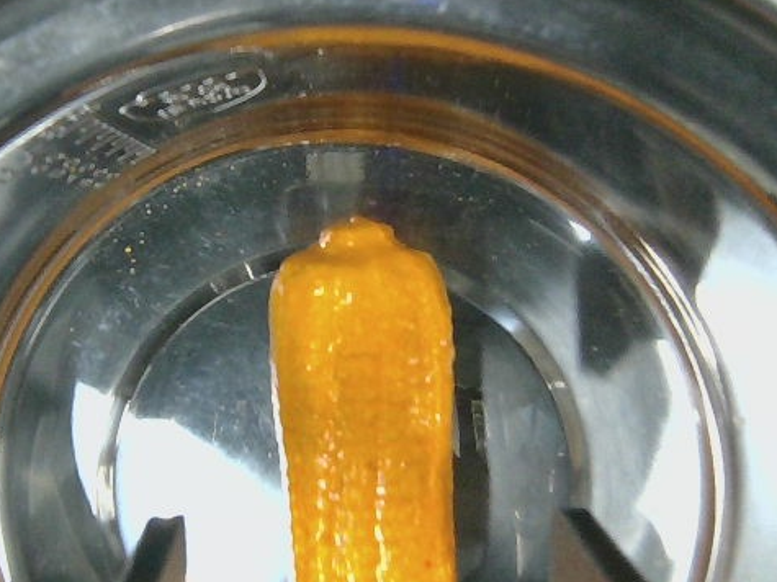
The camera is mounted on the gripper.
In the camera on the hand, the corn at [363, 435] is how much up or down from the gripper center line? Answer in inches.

0.6 up

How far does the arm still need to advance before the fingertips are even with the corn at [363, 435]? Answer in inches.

1.0

